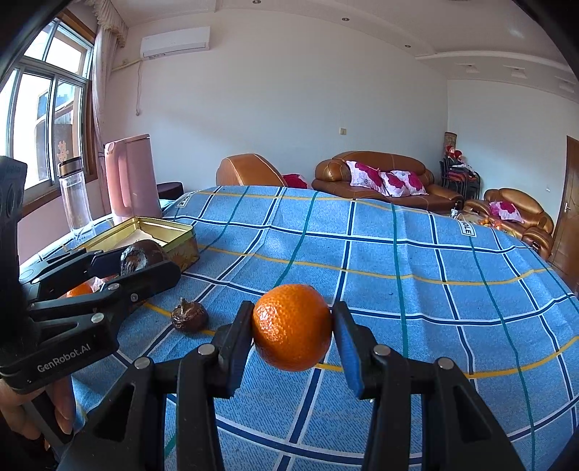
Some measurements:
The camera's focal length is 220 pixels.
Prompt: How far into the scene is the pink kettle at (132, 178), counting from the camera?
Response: 38 centimeters.

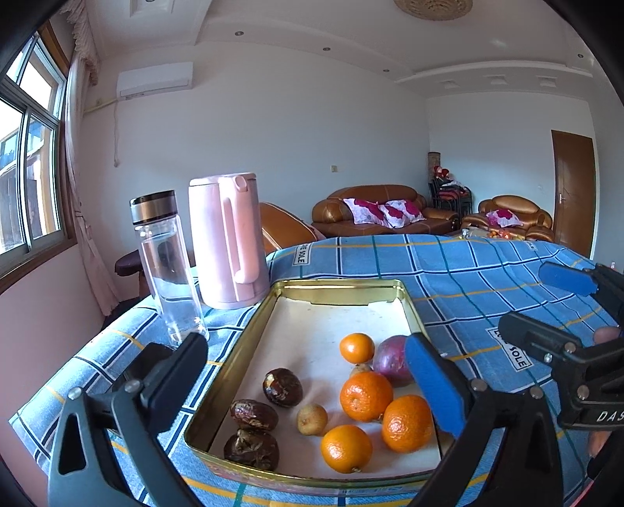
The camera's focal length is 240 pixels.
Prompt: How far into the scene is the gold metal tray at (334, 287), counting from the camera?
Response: 36 centimeters.

